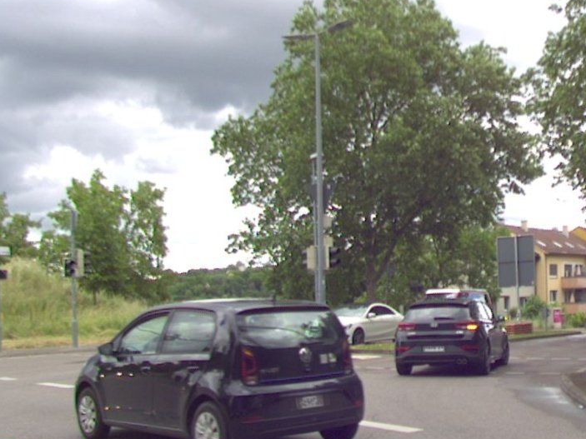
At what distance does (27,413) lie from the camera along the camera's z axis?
1166 centimetres

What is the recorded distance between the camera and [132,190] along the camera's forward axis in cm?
5370

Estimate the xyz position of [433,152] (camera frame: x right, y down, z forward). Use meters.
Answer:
(6.63, -3.09, 38.97)

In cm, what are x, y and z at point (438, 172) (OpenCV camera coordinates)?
(699, -220, 3951)

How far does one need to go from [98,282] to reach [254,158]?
11722 mm

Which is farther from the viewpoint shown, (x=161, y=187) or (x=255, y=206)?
(x=161, y=187)

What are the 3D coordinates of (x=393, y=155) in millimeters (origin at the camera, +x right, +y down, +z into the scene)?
(4669, -2906, 38511)

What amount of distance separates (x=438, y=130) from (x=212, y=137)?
1279 centimetres

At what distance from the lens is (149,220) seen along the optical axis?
5347 centimetres

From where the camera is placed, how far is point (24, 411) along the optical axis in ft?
38.6

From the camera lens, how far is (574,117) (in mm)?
32193

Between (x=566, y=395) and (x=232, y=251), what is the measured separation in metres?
31.9

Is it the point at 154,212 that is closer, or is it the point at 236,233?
the point at 236,233

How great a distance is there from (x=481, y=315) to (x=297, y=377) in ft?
31.6

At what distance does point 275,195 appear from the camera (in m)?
47.1

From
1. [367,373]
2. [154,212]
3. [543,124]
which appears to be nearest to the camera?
[367,373]

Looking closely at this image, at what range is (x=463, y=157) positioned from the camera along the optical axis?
38.1 meters

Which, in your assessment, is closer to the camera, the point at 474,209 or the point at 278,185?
the point at 278,185

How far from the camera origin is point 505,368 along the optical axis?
1615cm

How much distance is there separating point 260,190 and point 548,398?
37202 millimetres

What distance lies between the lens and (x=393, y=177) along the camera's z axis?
39.3 meters

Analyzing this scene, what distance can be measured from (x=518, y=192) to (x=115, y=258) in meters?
21.2

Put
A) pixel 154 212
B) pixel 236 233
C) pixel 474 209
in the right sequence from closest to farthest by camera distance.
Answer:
1. pixel 236 233
2. pixel 474 209
3. pixel 154 212
